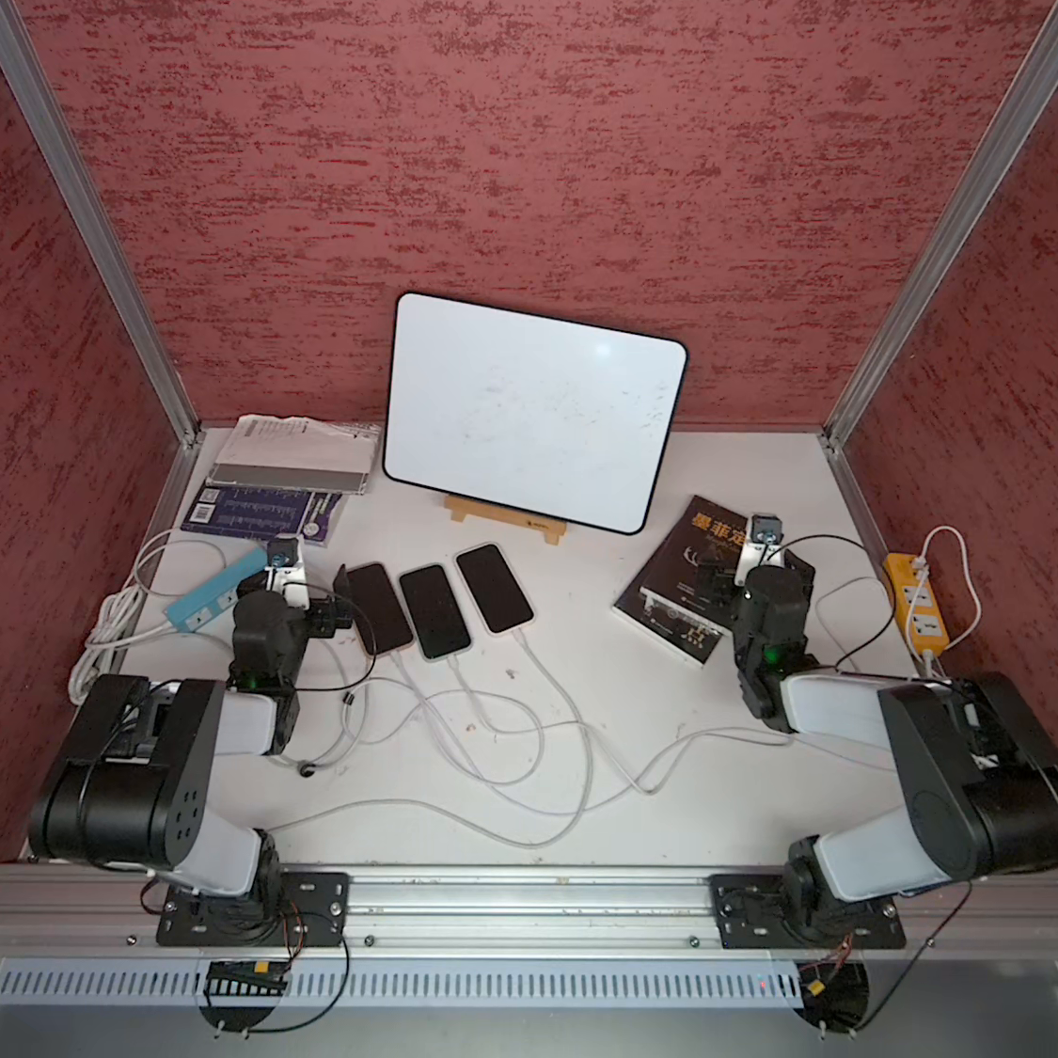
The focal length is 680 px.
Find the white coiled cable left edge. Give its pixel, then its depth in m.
(108, 633), 0.980 m
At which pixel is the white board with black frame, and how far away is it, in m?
(560, 420), 0.983 m
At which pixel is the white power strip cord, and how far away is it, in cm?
(921, 564), 101.6 cm
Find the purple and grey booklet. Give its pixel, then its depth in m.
(277, 477), 1.113 m
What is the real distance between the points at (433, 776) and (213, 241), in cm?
80.2
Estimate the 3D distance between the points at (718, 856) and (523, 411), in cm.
62.4
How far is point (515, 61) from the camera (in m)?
0.805
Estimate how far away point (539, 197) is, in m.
0.936
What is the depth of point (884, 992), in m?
0.708
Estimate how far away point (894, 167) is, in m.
0.912
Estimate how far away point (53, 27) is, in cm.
78.9
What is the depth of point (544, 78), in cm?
81.9
